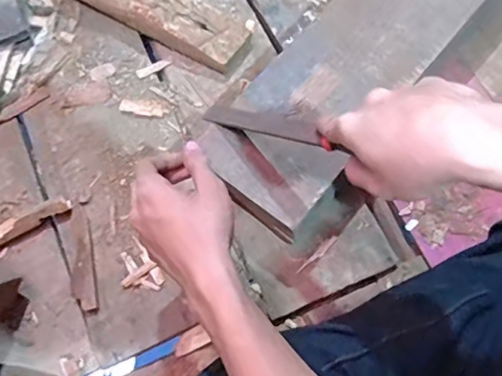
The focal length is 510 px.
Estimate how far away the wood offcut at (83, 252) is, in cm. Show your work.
Endpoints: (76, 204), (86, 313)
Actual size ≈ 12.6 cm
Size in pixels = √((86 - 76)² + (313 - 204)²) = 109 px
Depth = focal length × actual size / size in pixels = 510 × 12.6 / 109 = 59.0 cm
